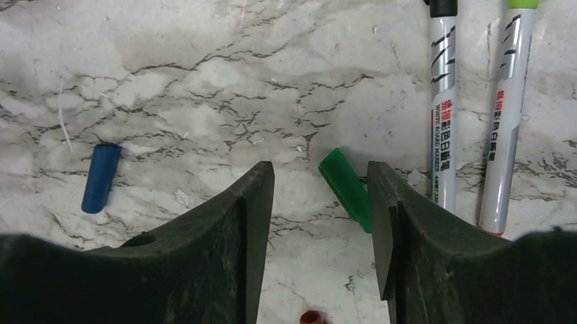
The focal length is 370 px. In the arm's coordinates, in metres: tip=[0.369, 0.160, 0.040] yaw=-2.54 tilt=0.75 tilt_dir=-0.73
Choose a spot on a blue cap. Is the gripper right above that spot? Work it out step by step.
Blue cap: at (107, 150)
Going straight down, the gripper lands at: (333, 155)
Gap right in the picture ≈ -0.121 m
Gap up in the picture ≈ -0.002 m
Picture right, in the arm's axes = (cos(yaw), sin(yaw)) = (cos(-2.54), sin(-2.54)) = (-0.824, -0.566)
Picture up, in the arm's axes = (-sin(yaw), cos(yaw)) = (0.566, -0.824)
Move = gap right × picture right + gap up × picture up = -0.121 × (-0.824, -0.566) + (-0.002) × (0.566, -0.824) = (0.099, 0.070) m
Target = tip + move = (0.369, 0.160) + (0.099, 0.070) = (0.468, 0.230) m
Distance to move = √(0.099² + 0.070²) = 0.121 m
Lined up (within 0.02 m)? 0.121 ≥ 0.02, so no
